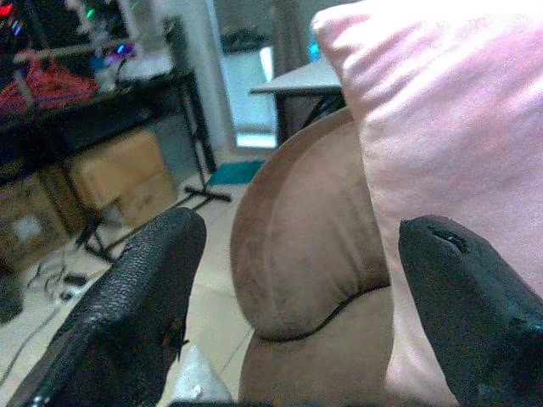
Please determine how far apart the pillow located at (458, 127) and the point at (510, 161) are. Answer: 0.034 meters.
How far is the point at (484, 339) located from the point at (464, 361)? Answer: 0.010 meters.
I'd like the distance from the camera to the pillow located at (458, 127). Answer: 0.200 meters.
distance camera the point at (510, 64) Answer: 0.184 meters.
